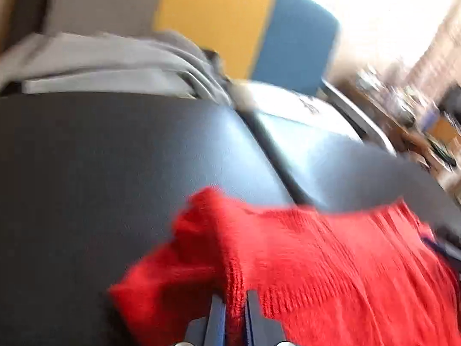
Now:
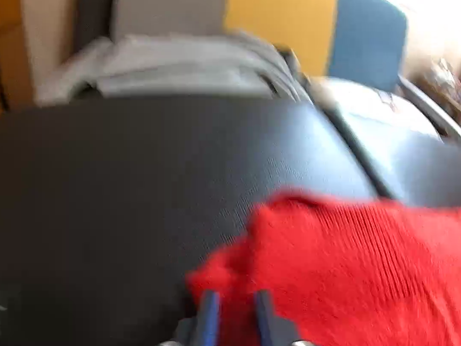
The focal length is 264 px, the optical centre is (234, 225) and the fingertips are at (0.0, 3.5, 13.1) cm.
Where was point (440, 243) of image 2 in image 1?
[358, 241]
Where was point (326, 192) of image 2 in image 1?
[239, 193]
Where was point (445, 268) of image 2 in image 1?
[366, 265]
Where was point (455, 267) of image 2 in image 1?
[375, 263]
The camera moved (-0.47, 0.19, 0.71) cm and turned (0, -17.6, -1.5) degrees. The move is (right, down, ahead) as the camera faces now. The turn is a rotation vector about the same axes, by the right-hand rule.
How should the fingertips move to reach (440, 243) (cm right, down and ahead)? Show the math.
In image 1: (358, 241)
Lens distortion: too large to triangulate
Depth by eye: about 17.7 cm
Right of the camera: about 18.0 cm
Down from the camera: about 1.5 cm
Offset = (right, down, depth) - fingertips = (18.0, 1.5, 17.7) - (0.0, 3.5, 13.1) = (18.0, -2.0, 4.6) cm
If I closed now, would that point be between the fingertips? no
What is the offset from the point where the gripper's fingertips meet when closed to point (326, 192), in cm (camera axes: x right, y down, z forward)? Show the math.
In image 1: (239, 193)
Lens distortion: small
Without the rotation = (239, 193) rotated by (0, 17.6, 1.5) degrees = (324, 192)
Disparity in x = 324 - 326 = -2 px, too small to triangulate
Depth by eye: about 26.7 cm
Right of the camera: about 9.8 cm
Down from the camera: about -3.5 cm
Offset = (right, down, depth) - fingertips = (9.8, -3.5, 26.7) - (0.0, 3.5, 13.1) = (9.8, -7.0, 13.6) cm
If I closed now, would that point be between the fingertips? no
